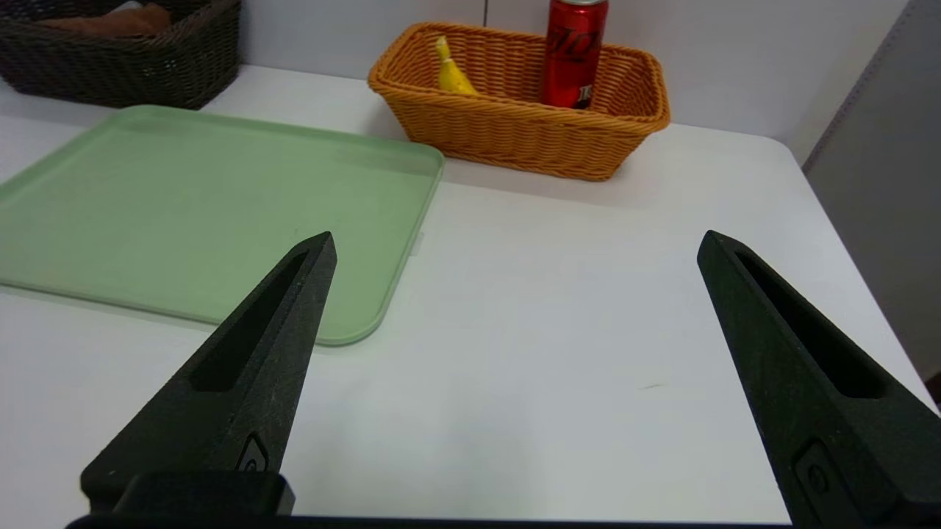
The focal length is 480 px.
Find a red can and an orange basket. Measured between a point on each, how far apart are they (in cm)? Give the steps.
Red can: at (560, 90), depth ≈ 50.3 cm
Orange basket: at (498, 129), depth ≈ 46.9 cm
Offset across the image ≈ 8.5 cm
Depth offset = 50.3 − 46.9 = 3.4 cm
Total distance = √(offset across the image² + depth offset²) = √(8.5² + 3.4²) = 9.2 cm
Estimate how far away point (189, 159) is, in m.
0.49
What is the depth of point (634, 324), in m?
0.37
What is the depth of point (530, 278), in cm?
40.1
